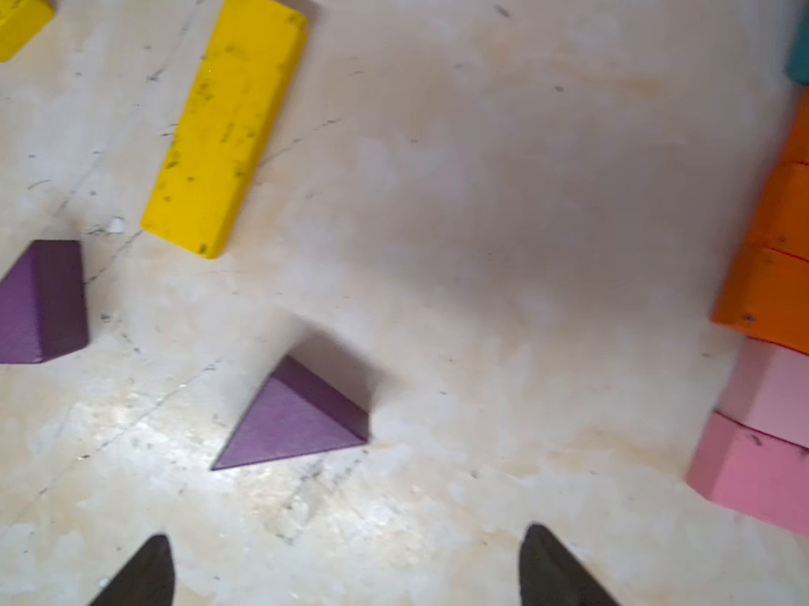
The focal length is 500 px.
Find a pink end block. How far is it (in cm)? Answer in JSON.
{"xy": [763, 476], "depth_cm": 18.1}
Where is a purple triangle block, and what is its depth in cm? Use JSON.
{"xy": [28, 323], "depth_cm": 17.9}
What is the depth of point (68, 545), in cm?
20.8
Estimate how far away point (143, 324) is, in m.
0.20
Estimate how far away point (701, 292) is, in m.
0.19
